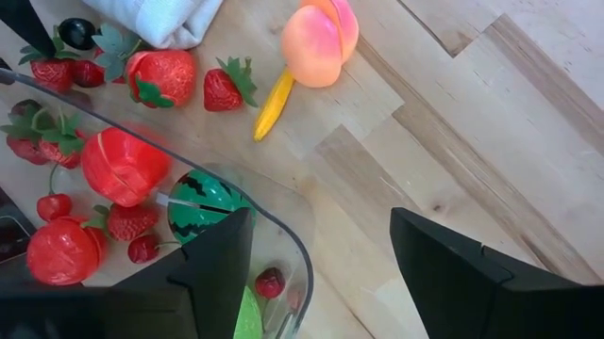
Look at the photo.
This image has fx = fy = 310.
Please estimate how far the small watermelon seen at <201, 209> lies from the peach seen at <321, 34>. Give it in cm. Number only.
13.2

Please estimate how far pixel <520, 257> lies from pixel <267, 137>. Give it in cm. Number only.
20.6

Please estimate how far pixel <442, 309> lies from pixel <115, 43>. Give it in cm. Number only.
26.5

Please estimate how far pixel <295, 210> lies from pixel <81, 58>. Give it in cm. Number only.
22.3

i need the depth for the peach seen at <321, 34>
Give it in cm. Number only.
19.0

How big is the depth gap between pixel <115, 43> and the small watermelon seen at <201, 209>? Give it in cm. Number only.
3.8

